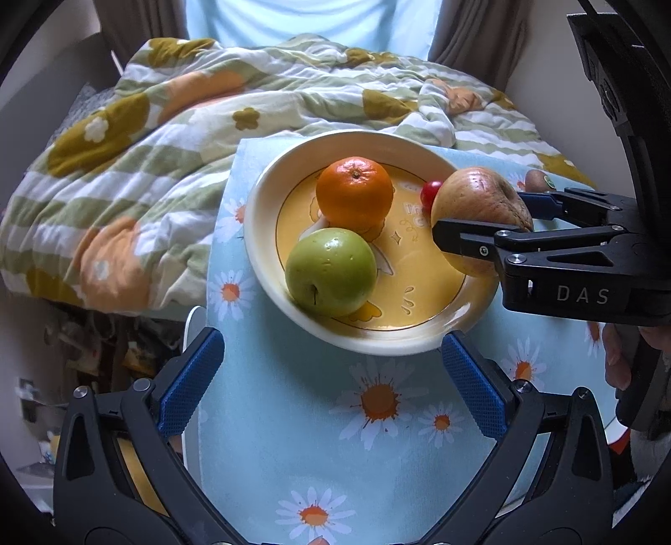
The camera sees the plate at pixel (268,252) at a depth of 18.0 cm.
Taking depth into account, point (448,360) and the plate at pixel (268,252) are 13.5 cm apart.
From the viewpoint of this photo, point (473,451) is 13.2 cm away.
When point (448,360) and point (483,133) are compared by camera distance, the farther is point (483,133).
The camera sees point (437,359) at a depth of 16.9 cm.
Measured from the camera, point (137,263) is 37.7 cm away.
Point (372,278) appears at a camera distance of 14.9 cm.
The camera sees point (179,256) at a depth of 38.0 cm.
